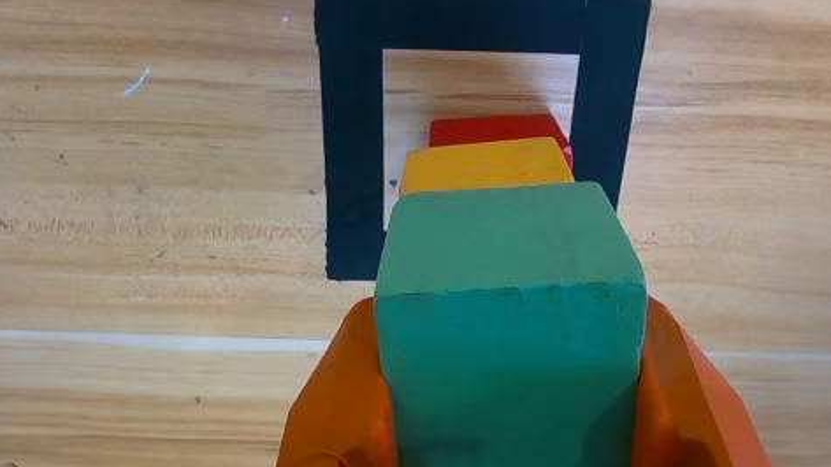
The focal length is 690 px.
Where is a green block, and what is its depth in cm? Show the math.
Position in the image: (510, 290)
Endpoints: (381, 343), (644, 330)
Span in pixels = √((644 − 381)² + (343 − 330)²) = 263 px
True span ≈ 4.2 cm
Depth = focal length × true span ÷ span in pixels = 690 × 4.2 ÷ 263 = 11.0 cm
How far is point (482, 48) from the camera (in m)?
0.217
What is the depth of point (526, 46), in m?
0.217
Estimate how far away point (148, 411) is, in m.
0.281
